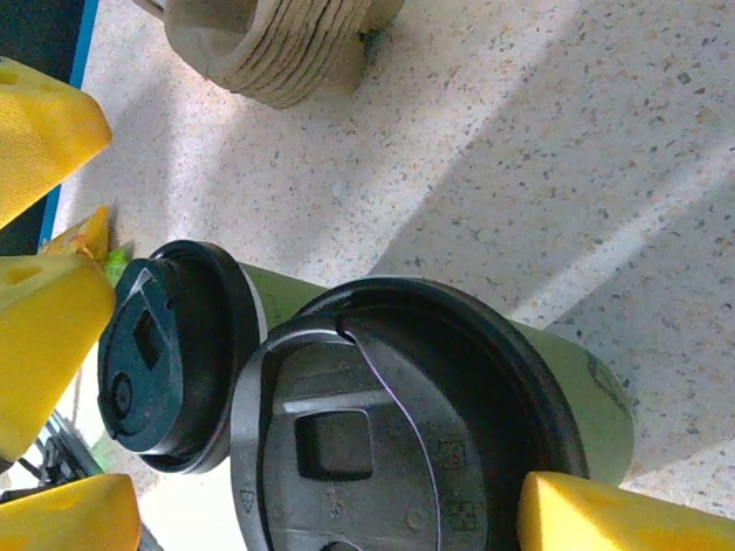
With image x growing to the right, if the target is the brown cup carrier and the gripper is at the black lid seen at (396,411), is the error (target x minus gripper x) positive or negative?
negative
Would the brown cup carrier need a longer hook than the black lid to pull it in to the camera?
yes
If the brown cup carrier gets picked up only if it is not farther from the camera than the black lid, does the brown cup carrier get picked up?
no
From the camera's view, which side of the black lid faces away from the brown cup carrier, right or left, so a sideways reach there won't hit the brown cup carrier?
right
